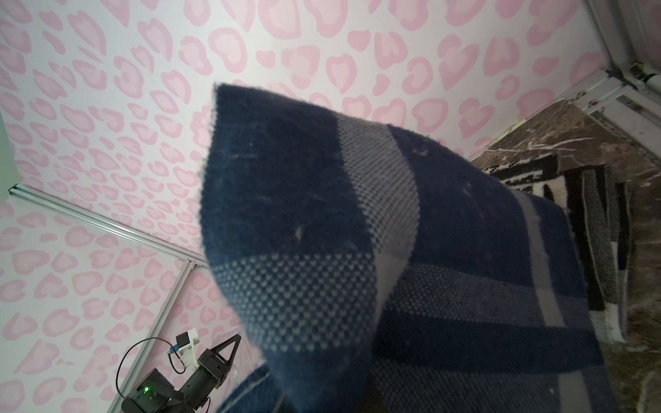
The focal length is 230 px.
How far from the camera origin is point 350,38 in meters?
0.402

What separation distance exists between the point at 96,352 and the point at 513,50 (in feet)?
4.118

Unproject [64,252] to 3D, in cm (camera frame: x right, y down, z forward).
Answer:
(-86.3, 13.8, 75.5)

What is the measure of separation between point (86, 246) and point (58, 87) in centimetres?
51.2

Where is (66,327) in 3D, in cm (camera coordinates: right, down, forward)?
(-78.4, 33.6, 69.3)

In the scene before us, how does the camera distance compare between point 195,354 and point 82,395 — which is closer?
point 195,354

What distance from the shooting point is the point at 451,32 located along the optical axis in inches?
14.98

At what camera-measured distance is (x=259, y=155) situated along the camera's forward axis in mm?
63

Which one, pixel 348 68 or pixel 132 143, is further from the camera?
pixel 132 143

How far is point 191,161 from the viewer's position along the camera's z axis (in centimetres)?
63.7

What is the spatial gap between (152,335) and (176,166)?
544 millimetres

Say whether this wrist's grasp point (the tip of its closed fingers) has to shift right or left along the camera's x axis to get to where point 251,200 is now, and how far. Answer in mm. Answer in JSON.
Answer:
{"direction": "left", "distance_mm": 20}

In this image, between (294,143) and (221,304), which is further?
(221,304)

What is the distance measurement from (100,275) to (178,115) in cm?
63.9

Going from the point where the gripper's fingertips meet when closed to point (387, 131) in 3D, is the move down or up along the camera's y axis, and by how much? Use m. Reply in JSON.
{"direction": "up", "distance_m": 0.077}

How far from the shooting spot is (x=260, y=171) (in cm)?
6.1

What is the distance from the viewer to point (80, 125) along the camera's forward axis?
591 millimetres

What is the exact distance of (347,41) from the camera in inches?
15.94

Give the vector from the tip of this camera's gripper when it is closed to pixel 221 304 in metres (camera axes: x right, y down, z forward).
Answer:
(-0.446, 0.328, 0.873)

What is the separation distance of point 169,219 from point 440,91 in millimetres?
905

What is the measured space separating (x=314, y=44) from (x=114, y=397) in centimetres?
104.2

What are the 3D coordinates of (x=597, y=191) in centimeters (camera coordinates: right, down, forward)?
(34.0, -1.9, 29.0)

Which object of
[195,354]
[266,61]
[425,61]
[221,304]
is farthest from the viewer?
[221,304]

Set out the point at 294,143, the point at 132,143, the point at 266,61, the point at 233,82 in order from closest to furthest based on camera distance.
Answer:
the point at 294,143 < the point at 266,61 < the point at 233,82 < the point at 132,143

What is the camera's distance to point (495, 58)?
398mm

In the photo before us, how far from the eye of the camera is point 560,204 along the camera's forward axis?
0.973 feet

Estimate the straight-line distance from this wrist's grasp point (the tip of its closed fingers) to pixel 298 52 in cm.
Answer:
46.1
